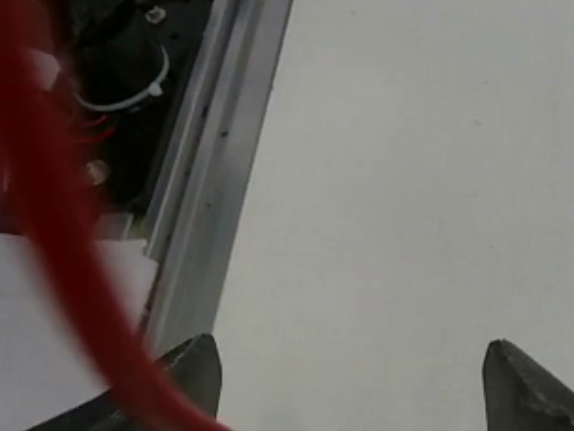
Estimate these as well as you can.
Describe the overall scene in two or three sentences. A plain, pale flat surface fills most of the view, bordered on its left by a silvery metal rail. Beyond the rail is a dark area with a black object and some thin red wire, with white paper-like material below it. A blurry red cable curves through the foreground, and two dark gripper fingertips show at the bottom.
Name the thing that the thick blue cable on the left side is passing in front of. The thick cable is red, not blue.
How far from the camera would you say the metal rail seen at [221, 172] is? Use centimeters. 46.6 cm
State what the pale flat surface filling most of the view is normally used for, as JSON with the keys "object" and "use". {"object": "pale flat surface", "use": "supporting items placed on it"}
